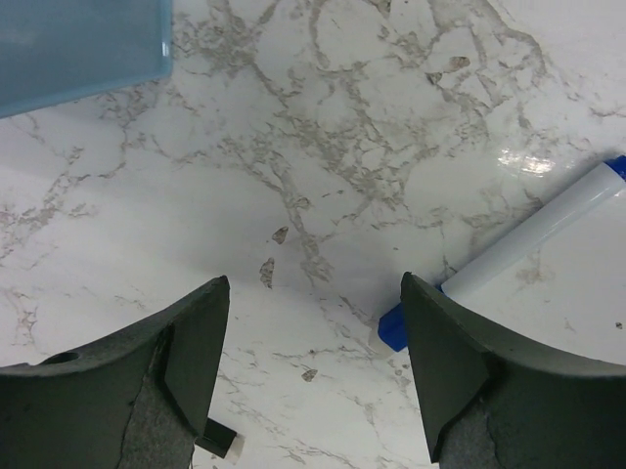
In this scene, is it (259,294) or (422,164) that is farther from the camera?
(259,294)

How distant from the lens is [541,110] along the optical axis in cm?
11.9

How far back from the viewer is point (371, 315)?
169mm

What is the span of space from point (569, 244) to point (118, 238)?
193 millimetres

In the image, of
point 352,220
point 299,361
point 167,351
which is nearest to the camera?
point 167,351

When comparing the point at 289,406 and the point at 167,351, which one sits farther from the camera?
the point at 289,406

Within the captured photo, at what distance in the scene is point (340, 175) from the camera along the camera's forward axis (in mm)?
144

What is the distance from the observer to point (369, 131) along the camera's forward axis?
0.440 ft

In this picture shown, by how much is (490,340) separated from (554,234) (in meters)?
0.072

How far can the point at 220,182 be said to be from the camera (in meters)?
0.158

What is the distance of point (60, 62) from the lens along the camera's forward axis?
97 millimetres

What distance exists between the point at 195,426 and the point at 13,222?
0.167m

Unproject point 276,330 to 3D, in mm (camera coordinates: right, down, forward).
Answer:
(-21, 46, 187)

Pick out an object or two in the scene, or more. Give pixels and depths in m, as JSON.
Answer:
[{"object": "blue-and-white pen", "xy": [533, 239], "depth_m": 0.136}]

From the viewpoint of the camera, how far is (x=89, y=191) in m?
0.177

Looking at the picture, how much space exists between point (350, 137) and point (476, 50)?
0.048m

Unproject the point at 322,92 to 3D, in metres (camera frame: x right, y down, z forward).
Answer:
(0.001, -0.050, 0.132)

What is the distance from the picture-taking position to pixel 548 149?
12.3 centimetres
